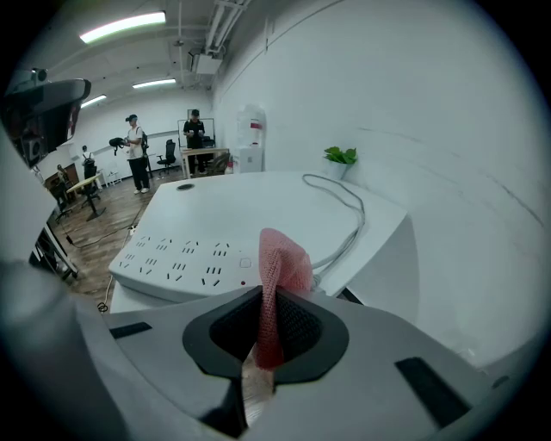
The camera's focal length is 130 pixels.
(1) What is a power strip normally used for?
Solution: It is used to plug several electrical devices into one power source.
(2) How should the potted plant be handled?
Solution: Lift it by its pot and keep it upright so the leaves aren't damaged.
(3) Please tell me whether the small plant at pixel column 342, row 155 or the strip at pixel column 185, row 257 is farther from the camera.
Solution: The small plant
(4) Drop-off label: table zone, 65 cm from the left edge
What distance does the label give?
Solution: The label gives 65 cm from the left edge.
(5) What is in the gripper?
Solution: The gripper is holding a piece of pink mesh material.
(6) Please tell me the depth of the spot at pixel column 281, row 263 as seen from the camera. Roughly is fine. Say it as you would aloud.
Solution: One hundred fifteen millimetres
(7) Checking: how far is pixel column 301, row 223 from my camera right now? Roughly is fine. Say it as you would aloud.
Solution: Two hundred eighty-three millimetres
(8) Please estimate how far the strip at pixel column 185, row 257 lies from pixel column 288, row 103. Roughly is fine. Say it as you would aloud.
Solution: One thousand three hundred forty-nine millimetres
